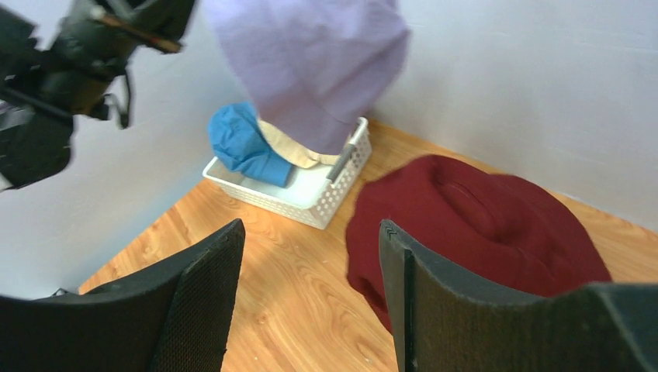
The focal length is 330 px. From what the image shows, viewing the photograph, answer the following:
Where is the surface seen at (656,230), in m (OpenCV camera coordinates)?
(0.400, 0.056, 0.400)

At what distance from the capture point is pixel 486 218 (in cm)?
23.6

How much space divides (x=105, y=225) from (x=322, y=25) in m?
0.728

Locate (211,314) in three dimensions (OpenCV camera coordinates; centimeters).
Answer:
(-3.6, 4.1, 10.4)

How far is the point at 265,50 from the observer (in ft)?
0.881

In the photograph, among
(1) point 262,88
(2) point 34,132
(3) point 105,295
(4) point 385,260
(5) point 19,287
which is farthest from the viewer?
(5) point 19,287

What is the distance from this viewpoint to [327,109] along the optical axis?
0.326m

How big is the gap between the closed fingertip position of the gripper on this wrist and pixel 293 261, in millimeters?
438

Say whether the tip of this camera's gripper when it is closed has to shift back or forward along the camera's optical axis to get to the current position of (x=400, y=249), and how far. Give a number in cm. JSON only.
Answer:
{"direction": "back", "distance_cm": 4.1}

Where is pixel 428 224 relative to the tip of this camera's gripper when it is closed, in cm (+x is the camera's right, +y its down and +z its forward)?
(7.8, 0.9, 8.5)

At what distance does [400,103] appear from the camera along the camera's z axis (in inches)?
23.84

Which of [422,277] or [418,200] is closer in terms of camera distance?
[422,277]

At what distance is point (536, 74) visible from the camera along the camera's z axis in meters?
0.371

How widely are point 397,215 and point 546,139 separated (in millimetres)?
300

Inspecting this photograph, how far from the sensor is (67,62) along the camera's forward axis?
0.969 ft

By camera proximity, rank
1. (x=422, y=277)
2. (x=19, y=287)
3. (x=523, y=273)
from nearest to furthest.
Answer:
(x=422, y=277)
(x=523, y=273)
(x=19, y=287)

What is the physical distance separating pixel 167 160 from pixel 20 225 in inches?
11.73

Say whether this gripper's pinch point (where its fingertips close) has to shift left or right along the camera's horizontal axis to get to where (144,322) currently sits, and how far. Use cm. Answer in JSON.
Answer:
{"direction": "left", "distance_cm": 3.1}

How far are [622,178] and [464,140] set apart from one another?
0.693 ft

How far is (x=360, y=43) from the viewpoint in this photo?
0.940 feet

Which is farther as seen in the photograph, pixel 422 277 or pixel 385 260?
pixel 385 260

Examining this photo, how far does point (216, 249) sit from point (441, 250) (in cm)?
16.5

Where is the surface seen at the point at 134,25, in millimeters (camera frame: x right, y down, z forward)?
(-159, -132, 275)

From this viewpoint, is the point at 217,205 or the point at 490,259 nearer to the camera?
the point at 490,259

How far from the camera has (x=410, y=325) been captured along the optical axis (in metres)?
0.097

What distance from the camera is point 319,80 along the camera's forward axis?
0.299 meters
